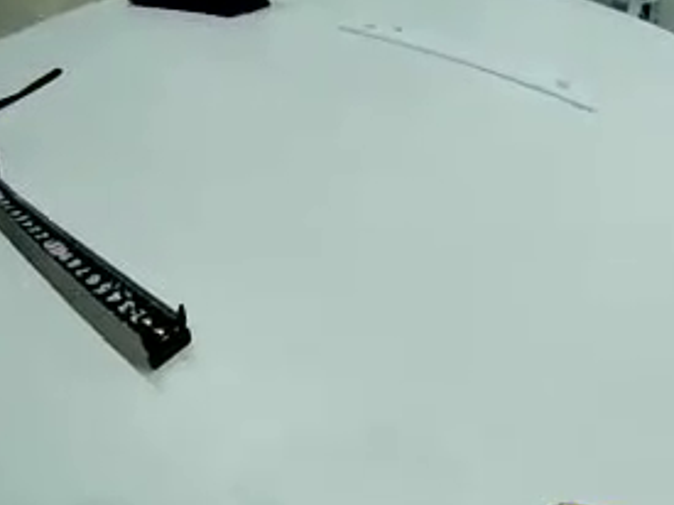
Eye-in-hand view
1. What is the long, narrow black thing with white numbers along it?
It looks like a black channel or ruler-like strip marked with white numbers.
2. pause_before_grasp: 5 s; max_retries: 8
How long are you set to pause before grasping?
I'm set to pause for 5 seconds before grasping.
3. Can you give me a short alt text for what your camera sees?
A pale tabletop with a black numbered strip on the left and a thin line near the top.
4. Compute the depth of the spot located at <87, 280> in camera coordinates.
Approximately 25.0 cm.
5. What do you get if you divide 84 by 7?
12
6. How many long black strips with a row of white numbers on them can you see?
Just one
